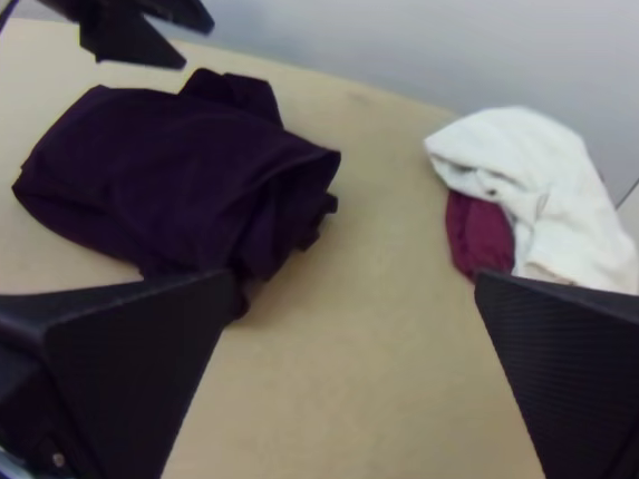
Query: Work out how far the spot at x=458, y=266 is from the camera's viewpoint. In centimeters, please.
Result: 33.1 centimetres
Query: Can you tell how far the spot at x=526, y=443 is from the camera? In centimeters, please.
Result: 23.9 centimetres
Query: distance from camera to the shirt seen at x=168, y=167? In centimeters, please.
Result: 26.3 centimetres
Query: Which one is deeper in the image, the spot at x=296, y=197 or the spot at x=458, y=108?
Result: the spot at x=458, y=108
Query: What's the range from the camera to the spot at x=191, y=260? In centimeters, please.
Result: 24.9 centimetres
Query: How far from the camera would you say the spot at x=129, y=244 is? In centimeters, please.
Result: 26.6 centimetres
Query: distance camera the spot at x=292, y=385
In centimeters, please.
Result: 25.6 centimetres
